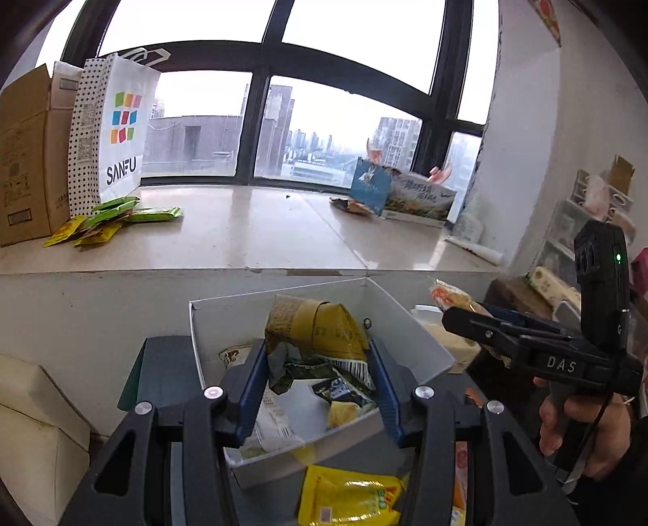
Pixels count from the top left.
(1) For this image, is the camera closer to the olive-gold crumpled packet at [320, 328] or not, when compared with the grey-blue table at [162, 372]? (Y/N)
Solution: Y.
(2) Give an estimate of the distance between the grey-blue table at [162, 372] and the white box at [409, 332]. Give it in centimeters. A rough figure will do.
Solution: That's roughly 37 centimeters.
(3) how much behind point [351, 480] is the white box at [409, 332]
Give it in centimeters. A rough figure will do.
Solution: Depth difference is 12 centimeters.
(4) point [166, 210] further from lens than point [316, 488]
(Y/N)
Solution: Y.
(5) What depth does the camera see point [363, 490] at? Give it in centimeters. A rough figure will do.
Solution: About 21 centimeters.
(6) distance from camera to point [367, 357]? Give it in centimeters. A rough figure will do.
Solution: Maybe 11 centimeters.
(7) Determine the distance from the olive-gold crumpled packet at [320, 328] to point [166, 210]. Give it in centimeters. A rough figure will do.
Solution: approx 47 centimeters
